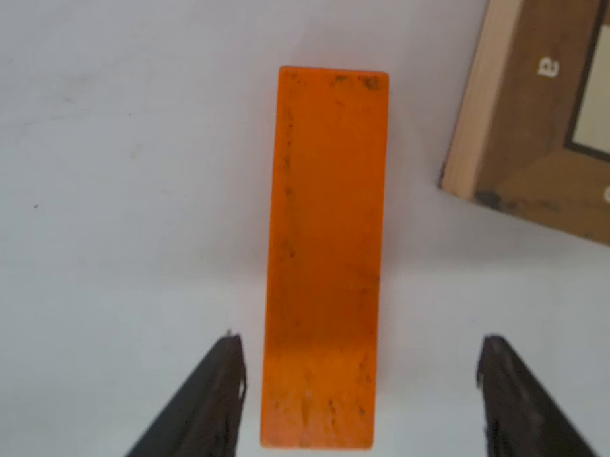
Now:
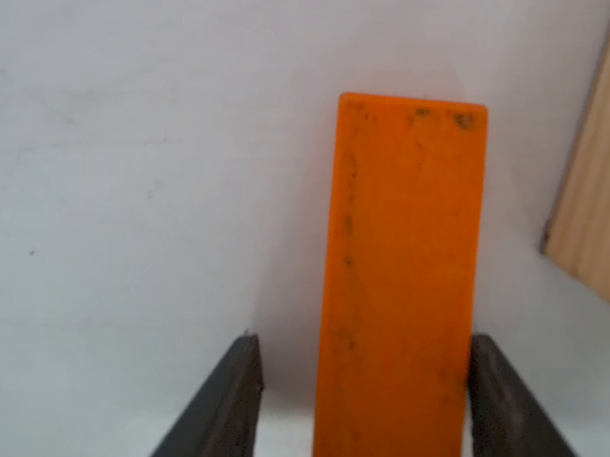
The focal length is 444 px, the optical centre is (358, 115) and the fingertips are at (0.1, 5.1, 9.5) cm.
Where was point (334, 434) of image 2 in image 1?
[280, 323]
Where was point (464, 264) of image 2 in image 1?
[374, 189]
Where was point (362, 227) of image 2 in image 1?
[297, 165]
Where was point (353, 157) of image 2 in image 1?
[290, 113]
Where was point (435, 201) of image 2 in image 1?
[353, 141]
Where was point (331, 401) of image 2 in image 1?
[277, 298]
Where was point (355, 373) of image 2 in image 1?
[295, 275]
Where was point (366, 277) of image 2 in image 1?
[301, 202]
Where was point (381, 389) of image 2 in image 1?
[316, 283]
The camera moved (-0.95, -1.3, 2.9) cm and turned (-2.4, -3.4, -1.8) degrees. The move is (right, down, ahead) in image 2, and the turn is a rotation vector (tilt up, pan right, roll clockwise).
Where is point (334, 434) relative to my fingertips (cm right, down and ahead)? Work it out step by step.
In image 1: (280, 323)
Lens distortion: small
Corrected for the turn = (280, 323) rotated by (2.4, 3.4, 1.8) degrees = (302, 297)
Shift in y = 297 - 434 = -137 px
Pixels from centre = 297 - 115 = 182 px
Depth = (focal length × move down - pixels from centre × move ahead) / shift = (444 × (-1.3) - 182 × 2.9) / (-137) = (-577.2 - 527.8) / (-137) = -1105 / (-137) = 8.1 cm
Right of the camera ≈ -0.4 cm
Down from the camera ≈ 5.4 cm
From the fingertips = (right, down, depth) - fingertips = (-0.4, 5.4, 8.1) - (0.1, 5.1, 9.5) = (-0.5, 0.3, -1.4) cm
Between the fingers? yes
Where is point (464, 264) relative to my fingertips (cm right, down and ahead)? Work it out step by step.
In image 1: (374, 189)
Lens distortion: small
Corrected for the turn = (374, 189) rotated by (2.4, 3.4, 1.8) degrees = (398, 171)
Shift in y = 171 - 264 = -93 px
Pixels from centre = 171 - 115 = 56 px
Depth = (focal length × move down - pixels from centre × move ahead) / shift = (444 × (-1.3) - 56 × 2.9) / (-93) = (-577.2 - 162.4) / (-93) = -739.6 / (-93) = 8.0 cm
Right of the camera ≈ 1.9 cm
Down from the camera ≈ 2.5 cm
From the fingertips = (right, down, depth) - fingertips = (1.9, 2.5, 8.0) - (0.1, 5.1, 9.5) = (1.8, -2.6, -1.5) cm
Between the fingers? no
